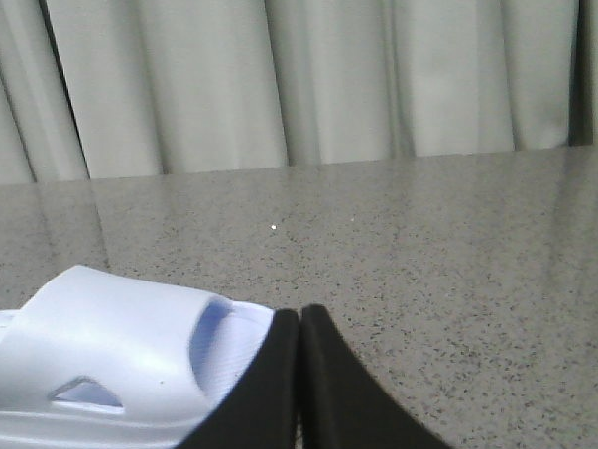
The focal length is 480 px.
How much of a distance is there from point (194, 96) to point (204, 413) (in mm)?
501

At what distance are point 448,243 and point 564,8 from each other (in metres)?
0.399

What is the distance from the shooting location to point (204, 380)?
8.70 inches

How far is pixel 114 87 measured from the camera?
60.5 cm

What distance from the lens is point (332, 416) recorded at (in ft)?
0.234

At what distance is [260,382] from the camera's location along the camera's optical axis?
0.082m

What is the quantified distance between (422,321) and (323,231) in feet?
0.511

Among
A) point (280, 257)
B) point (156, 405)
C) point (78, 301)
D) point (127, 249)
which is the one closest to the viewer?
point (156, 405)

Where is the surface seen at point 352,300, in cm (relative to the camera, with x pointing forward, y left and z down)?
(32.2, -3.5, 5.0)

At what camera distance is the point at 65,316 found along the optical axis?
221mm

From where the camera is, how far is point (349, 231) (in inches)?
16.81

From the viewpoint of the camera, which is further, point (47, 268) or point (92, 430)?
point (47, 268)

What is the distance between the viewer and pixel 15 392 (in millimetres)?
209

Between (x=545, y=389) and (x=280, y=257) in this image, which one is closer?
(x=545, y=389)

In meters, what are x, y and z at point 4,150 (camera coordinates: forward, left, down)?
(0.638, 0.384, -0.097)

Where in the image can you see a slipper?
(109,376)

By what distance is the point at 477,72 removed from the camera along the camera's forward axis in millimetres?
592

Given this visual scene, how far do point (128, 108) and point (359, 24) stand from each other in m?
0.306
